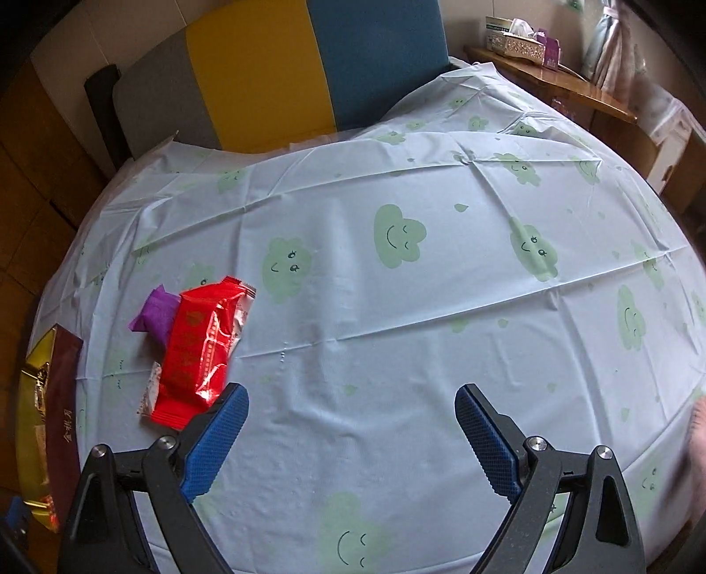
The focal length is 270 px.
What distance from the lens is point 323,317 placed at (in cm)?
19.4

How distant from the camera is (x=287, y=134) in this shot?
2.240 ft

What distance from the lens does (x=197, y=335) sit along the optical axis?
168 mm

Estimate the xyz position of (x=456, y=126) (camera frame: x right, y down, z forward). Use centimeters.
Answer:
(21.9, -37.6, 43.7)

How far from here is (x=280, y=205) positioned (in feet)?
0.839

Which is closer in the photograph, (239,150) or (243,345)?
(243,345)

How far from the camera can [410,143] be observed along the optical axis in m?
0.277

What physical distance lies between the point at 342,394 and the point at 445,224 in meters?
0.160

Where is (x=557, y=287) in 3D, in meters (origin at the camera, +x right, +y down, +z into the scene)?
(0.167, -0.017, 0.172)

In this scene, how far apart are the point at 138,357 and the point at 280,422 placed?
0.166 meters

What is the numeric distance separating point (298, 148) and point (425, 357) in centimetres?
68.5

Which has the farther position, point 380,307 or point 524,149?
point 524,149

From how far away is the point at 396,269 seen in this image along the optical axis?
203 millimetres

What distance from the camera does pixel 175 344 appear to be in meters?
0.167

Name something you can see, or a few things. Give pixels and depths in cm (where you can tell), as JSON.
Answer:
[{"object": "red packet", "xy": [198, 348], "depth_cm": 16.5}, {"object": "purple packet", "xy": [154, 313], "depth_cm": 18.6}, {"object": "pale packet", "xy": [149, 392], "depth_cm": 16.9}, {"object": "tissue box", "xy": [521, 44]}, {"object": "cloud-print tablecloth", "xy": [397, 331], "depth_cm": 18.1}]

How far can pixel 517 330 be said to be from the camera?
0.165 m

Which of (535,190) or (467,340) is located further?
(535,190)

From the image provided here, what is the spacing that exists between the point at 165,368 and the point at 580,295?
331 millimetres
